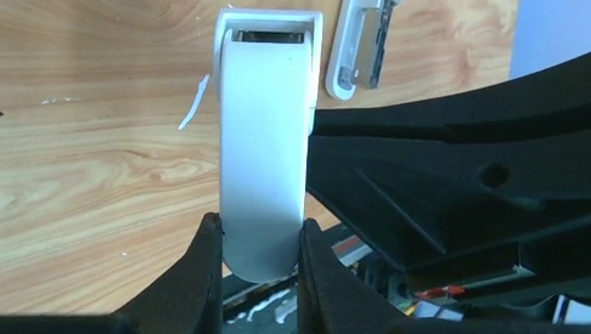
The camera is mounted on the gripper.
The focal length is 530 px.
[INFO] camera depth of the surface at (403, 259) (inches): 8.3
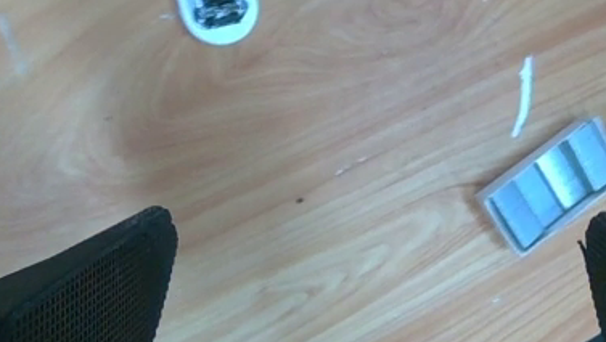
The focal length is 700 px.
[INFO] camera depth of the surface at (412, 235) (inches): 11.0
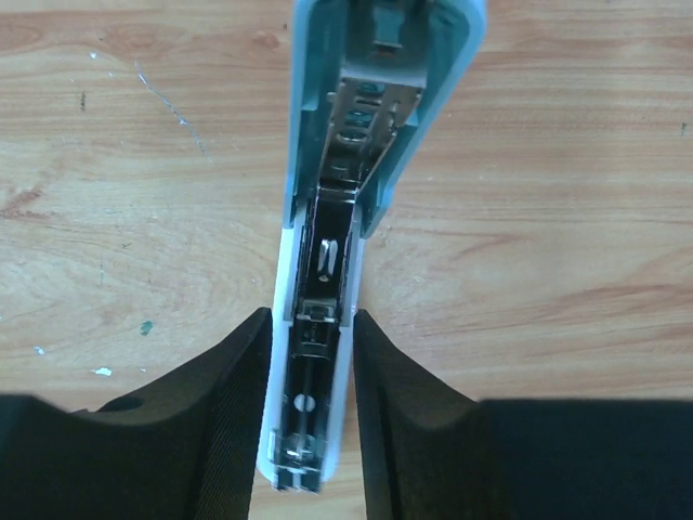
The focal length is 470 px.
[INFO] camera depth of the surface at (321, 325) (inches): 5.6
